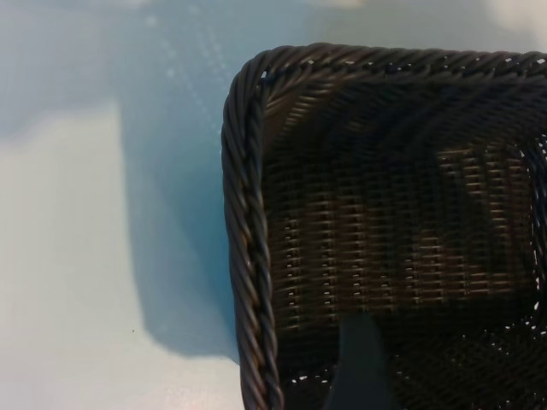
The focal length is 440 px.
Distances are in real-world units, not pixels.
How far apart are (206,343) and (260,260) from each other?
0.266 feet

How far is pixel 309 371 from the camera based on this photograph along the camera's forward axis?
0.696 feet

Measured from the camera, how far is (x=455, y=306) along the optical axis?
23.6cm

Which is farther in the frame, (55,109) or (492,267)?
(492,267)

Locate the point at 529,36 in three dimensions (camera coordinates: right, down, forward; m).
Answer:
(0.156, -0.097, 0.278)

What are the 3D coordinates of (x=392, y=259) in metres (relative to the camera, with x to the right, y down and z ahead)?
(0.058, 0.033, 0.225)

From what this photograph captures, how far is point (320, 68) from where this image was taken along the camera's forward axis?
0.508ft

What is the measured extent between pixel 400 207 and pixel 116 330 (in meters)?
0.14

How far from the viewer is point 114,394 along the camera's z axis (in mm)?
190

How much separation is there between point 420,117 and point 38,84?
6.18 inches

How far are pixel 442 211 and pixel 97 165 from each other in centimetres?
16.8

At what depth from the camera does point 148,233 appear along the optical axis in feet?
0.64

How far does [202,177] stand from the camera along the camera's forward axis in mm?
202

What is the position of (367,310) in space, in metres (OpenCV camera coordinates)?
(0.044, 0.058, 0.220)

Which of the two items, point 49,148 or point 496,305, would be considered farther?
point 496,305

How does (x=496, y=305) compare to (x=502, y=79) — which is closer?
(x=502, y=79)

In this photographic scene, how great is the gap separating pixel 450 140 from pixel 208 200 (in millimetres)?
122

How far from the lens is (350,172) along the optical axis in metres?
0.22

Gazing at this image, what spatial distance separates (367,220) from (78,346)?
140 millimetres

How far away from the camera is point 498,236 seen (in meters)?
0.24

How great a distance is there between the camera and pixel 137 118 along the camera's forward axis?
0.19m
